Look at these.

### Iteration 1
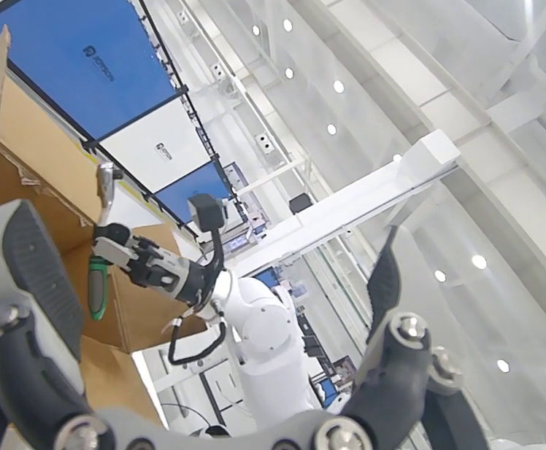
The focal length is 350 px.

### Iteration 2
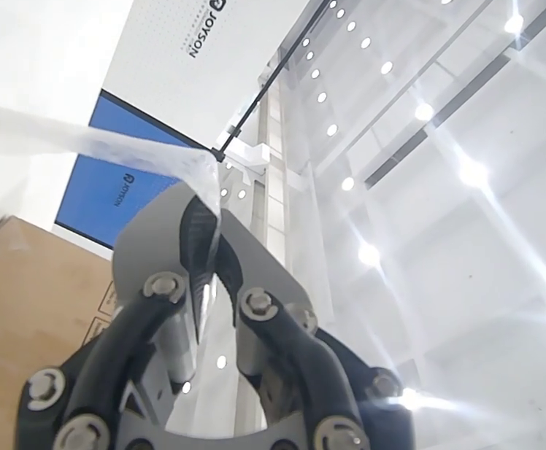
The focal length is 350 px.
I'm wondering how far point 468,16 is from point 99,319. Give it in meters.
7.86 m
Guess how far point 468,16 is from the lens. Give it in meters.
6.25 m
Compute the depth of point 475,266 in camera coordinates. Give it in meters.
5.42 m
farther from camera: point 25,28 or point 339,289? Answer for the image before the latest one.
Point 339,289
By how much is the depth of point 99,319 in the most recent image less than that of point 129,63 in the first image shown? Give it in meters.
2.42 m
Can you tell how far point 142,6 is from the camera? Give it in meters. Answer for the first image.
2.36 m
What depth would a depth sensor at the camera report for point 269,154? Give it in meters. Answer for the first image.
7.30 m
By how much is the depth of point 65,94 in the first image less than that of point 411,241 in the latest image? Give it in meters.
3.66 m
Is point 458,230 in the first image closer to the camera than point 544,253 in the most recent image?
No
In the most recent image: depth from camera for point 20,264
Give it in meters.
0.25 m
